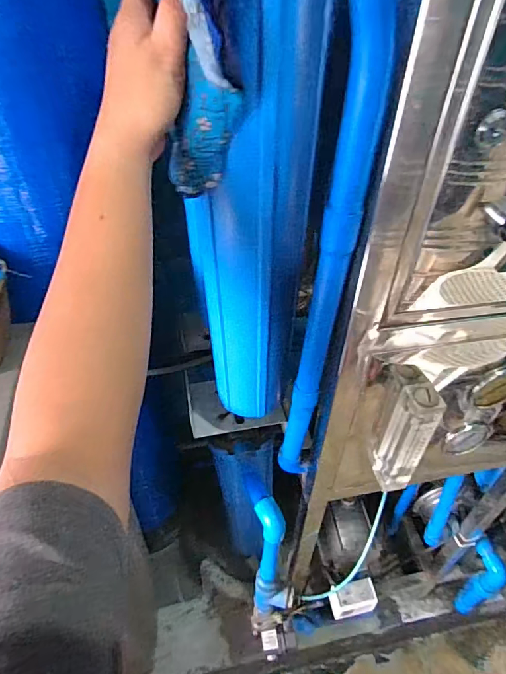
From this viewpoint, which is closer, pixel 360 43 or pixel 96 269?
pixel 360 43

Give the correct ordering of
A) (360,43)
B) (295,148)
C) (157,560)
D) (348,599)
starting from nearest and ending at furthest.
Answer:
1. (360,43)
2. (295,148)
3. (348,599)
4. (157,560)

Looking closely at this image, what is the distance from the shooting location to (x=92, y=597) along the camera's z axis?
223mm

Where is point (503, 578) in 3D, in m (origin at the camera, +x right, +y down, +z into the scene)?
(0.544, 0.526, 0.907)

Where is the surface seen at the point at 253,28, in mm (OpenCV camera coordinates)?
(0, -203, 296)

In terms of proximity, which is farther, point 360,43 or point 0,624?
point 360,43

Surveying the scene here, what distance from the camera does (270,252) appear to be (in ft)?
1.369

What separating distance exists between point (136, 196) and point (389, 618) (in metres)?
1.198

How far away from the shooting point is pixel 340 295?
0.384m

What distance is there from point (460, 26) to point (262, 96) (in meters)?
0.133

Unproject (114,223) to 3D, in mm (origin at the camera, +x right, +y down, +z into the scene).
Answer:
(-95, -78, 306)

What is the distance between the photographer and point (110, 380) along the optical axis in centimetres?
29.9

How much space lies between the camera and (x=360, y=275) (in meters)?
0.354

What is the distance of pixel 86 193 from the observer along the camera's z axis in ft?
1.000

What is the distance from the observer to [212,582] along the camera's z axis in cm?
112.9

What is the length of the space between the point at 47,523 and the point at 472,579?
1102 mm

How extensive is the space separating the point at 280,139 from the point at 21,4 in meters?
0.336

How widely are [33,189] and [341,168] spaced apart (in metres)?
0.420

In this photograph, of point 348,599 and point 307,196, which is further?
point 348,599

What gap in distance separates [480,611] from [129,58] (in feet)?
4.899

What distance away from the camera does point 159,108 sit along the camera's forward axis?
0.994 feet

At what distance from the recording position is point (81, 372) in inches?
11.48

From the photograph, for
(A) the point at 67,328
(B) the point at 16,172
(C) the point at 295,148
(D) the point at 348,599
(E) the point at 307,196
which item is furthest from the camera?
(D) the point at 348,599
